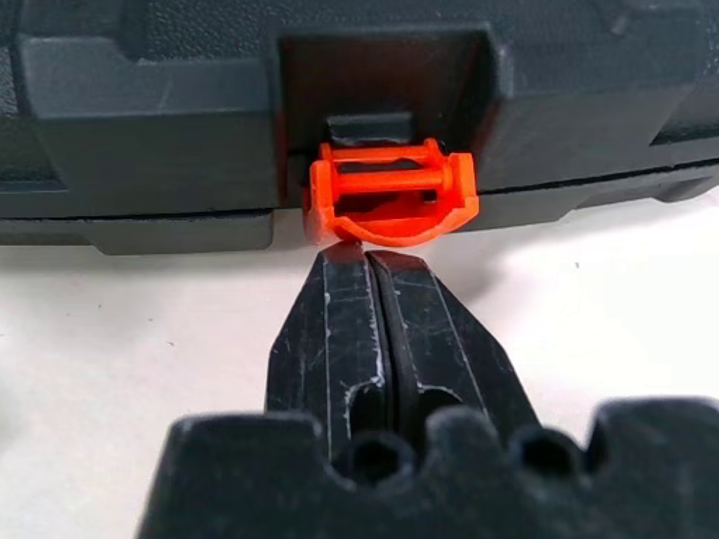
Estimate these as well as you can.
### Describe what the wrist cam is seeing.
A black gripper with its jaws together points at an orange latch on the side of a black plastic case, which sits on a white surface.

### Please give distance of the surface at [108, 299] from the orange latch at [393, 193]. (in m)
0.072

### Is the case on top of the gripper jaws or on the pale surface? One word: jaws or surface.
Surface

